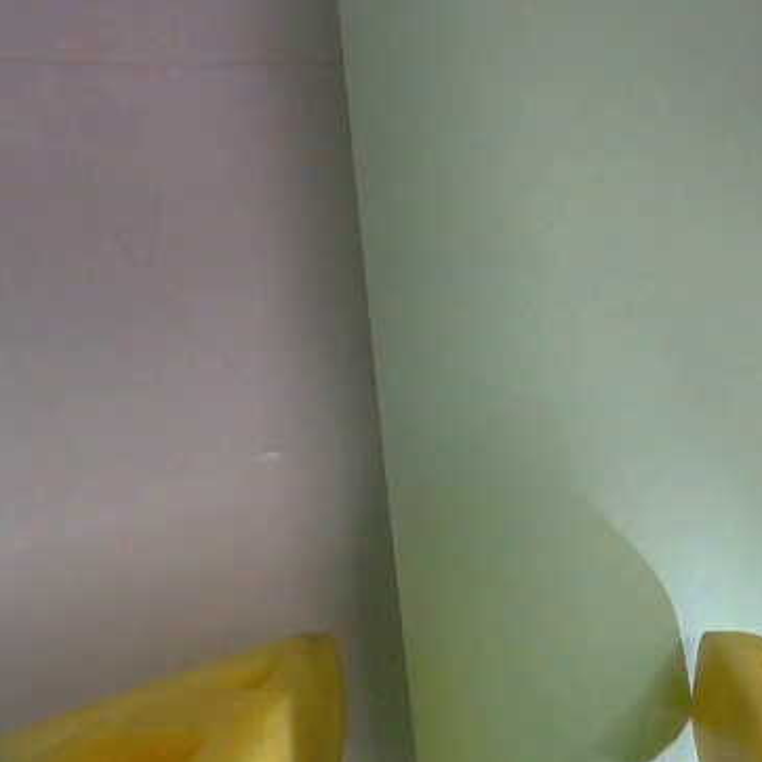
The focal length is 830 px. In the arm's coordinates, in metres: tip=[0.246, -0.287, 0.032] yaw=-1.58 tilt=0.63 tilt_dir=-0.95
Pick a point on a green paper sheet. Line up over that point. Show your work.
Green paper sheet: pixel (613, 62)
Spot straight below the gripper: (461, 630)
Offset right in the picture ≈ 0.022 m
Offset up in the picture ≈ 0.073 m
Picture right, in the arm's axes = (cos(yaw), sin(yaw)) = (cos(-1.58), sin(-1.58)) = (-0.009, -1.000)
Picture up, in the arm's axes = (-sin(yaw), cos(yaw)) = (1.000, -0.009)
Move = offset right * picture right + offset up * picture up = 0.022 * (-0.009, -1.000) + 0.073 * (1.000, -0.009) = (0.073, -0.023) m
Target = tip + move = (0.246, -0.287) + (0.073, -0.023) = (0.319, -0.310) m
Distance to move = sqrt(0.073^2 + (-0.023)^2) = 0.077 m
Lined up already (within 0.02 m)? 0.077 >= 0.02, so no
